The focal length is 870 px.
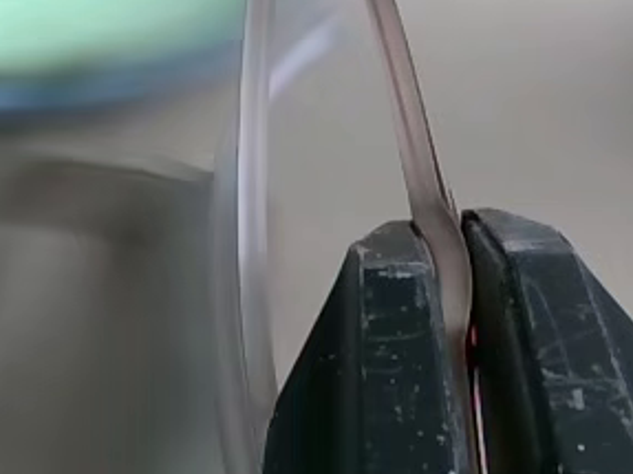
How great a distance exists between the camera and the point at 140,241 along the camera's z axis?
0.172 m

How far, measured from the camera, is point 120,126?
0.614 feet

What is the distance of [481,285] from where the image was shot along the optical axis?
8.5cm

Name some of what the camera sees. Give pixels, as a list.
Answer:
- glasses (387,34)

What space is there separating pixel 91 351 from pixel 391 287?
0.314ft

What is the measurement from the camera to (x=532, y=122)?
0.217m

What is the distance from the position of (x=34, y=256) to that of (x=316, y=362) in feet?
0.355

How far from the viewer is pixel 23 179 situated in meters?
0.176

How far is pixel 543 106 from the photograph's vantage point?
22.1 cm

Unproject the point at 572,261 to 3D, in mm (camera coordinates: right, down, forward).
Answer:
(24, 2, 81)

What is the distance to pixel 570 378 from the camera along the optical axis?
0.224 feet

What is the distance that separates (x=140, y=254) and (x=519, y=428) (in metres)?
0.114

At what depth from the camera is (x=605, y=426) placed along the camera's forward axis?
65 millimetres

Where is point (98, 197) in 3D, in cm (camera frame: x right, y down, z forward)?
(-4.4, -0.8, 17.6)

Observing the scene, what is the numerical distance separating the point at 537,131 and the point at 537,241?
0.138m
